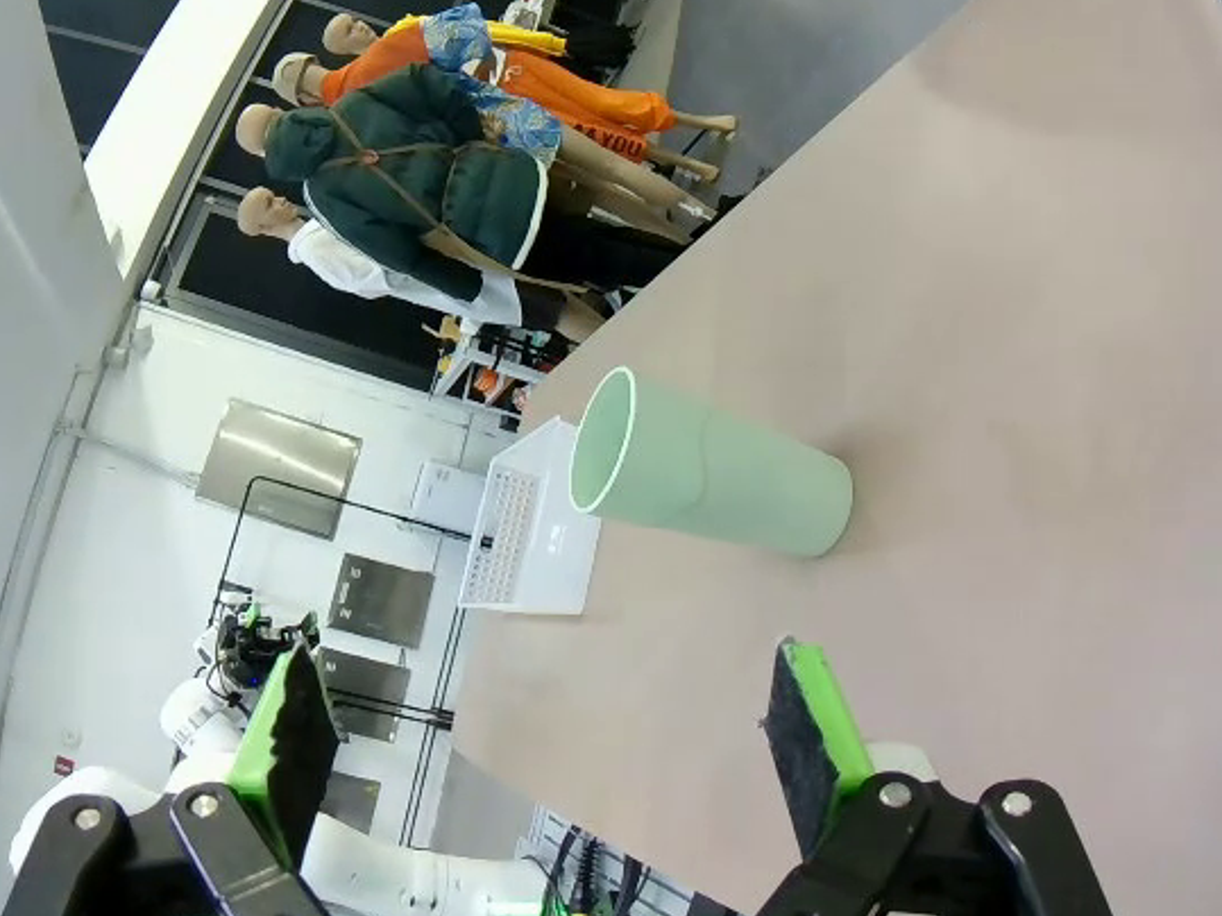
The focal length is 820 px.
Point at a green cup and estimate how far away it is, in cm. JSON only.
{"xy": [665, 461], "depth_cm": 43.1}
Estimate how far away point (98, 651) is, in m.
3.563
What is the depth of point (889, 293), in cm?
50.1
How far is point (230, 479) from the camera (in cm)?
399.8
